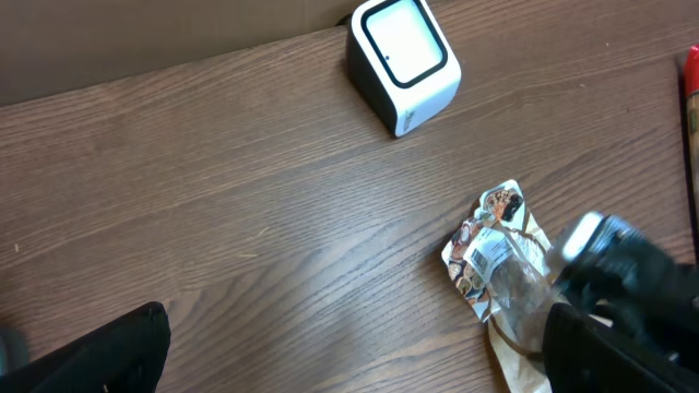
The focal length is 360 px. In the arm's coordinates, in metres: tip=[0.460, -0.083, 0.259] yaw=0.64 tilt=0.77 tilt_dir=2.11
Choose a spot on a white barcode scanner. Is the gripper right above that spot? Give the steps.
White barcode scanner: pixel (404, 70)
Spot straight below the gripper: (323, 314)
Offset right in the image ≈ 0.072 m
Offset up in the image ≈ 0.232 m
Image right, in the arm's axes = (cos(yaw), sin(yaw)) = (cos(0.64), sin(0.64)) = (0.802, 0.597)
Image up, in the arm's axes = (-sin(yaw), cos(yaw)) = (-0.597, 0.802)
Move = offset right × image right + offset up × image up = 0.072 × (0.802, 0.597) + 0.232 × (-0.597, 0.802) = (-0.081, 0.229) m
Target = tip + move = (0.460, -0.083) + (-0.081, 0.229) = (0.379, 0.146) m
Length of the move = √((-0.081)² + 0.229²) = 0.243 m
Lined up (within 0.02 m)? 0.243 ≥ 0.02, so no
